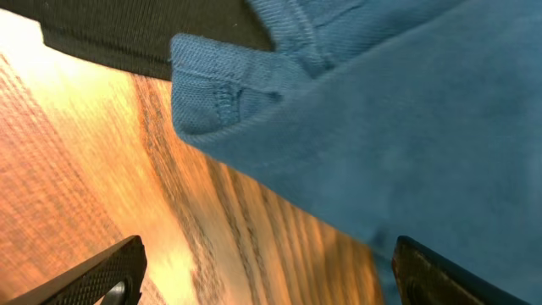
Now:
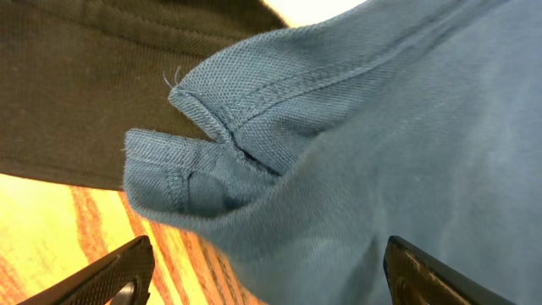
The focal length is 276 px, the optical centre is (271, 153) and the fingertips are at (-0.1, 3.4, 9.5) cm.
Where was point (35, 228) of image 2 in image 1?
[99, 122]
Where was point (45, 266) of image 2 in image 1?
[108, 163]
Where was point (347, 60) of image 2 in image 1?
out of view
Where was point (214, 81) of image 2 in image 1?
out of view
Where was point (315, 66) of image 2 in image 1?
out of view
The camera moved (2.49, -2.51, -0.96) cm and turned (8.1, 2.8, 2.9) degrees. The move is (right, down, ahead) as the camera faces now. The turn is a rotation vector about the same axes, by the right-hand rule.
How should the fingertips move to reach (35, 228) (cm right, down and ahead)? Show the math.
In image 1: (99, 122)
Lens distortion: small
Without the rotation = (99, 122) rotated by (-8.1, -2.8, -2.9) degrees = (80, 170)
Parallax in y = 170 - 228 = -58 px
Pixels from centre = 170 - 153 = 17 px
Depth = (focal length × move down - pixels from centre × move ahead) / parallax = (276 × (-2.51) - 17 × (-0.96)) / (-58) = (-692.76 - (-16.32)) / (-58) = -676.44 / (-58) = 11.7 cm
Right of the camera ≈ -10.2 cm
Down from the camera ≈ 3.2 cm
From the fingertips = (right, down, depth) - fingertips = (-10.2, 3.2, 11.7) - (-0.1, 3.4, 9.5) = (-10.1, -0.2, 2.2) cm
Is that point where the fingertips would close? no
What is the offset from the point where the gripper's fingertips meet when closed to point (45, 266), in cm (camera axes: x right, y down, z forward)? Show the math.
In image 1: (108, 163)
Lens distortion: small
Without the rotation = (108, 163) rotated by (-8.1, -2.8, -2.9) degrees = (88, 213)
Parallax in y = 213 - 266 = -53 px
Pixels from centre = 213 - 153 = 60 px
Depth = (focal length × move down - pixels from centre × move ahead) / parallax = (276 × (-2.51) - 60 × (-0.96)) / (-53) = (-692.76 - (-57.6)) / (-53) = -635.16 / (-53) = 12.0 cm
Right of the camera ≈ -10.0 cm
Down from the camera ≈ 5.0 cm
From the fingertips = (right, down, depth) - fingertips = (-10.0, 5.0, 12.0) - (-0.1, 3.4, 9.5) = (-9.9, 1.6, 2.5) cm
Is that point where the fingertips would close? no
